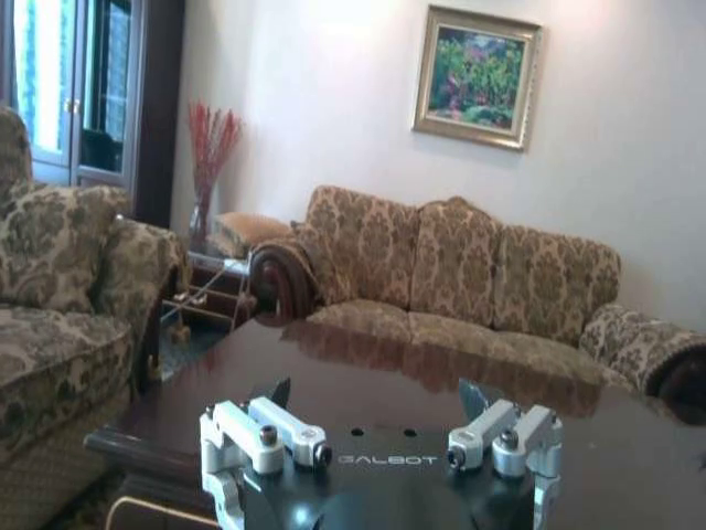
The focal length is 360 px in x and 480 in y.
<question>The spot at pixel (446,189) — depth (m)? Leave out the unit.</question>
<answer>2.62</answer>
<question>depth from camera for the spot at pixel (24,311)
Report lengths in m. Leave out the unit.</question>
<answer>1.08</answer>
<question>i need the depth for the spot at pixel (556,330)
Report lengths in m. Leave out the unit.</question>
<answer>2.22</answer>
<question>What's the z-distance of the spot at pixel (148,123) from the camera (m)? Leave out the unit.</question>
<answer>2.46</answer>
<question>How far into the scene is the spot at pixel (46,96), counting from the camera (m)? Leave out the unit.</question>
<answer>2.49</answer>
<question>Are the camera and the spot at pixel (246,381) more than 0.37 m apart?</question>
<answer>yes</answer>
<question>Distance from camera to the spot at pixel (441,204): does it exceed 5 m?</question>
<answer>no</answer>
